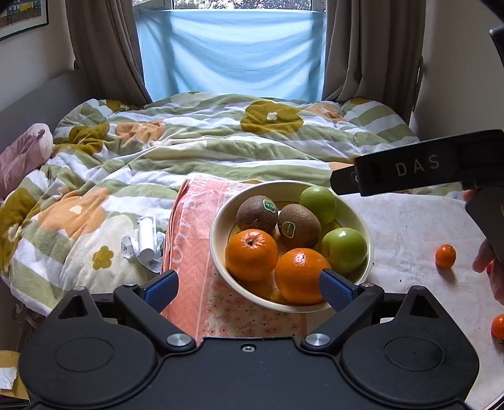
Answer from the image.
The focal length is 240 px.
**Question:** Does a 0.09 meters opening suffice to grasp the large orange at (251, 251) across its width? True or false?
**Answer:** True

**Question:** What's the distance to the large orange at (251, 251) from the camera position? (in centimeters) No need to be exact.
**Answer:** About 23 centimeters

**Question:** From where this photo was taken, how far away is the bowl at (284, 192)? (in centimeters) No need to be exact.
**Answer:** About 34 centimeters

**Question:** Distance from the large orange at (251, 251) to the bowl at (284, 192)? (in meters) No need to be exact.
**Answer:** About 0.14 meters

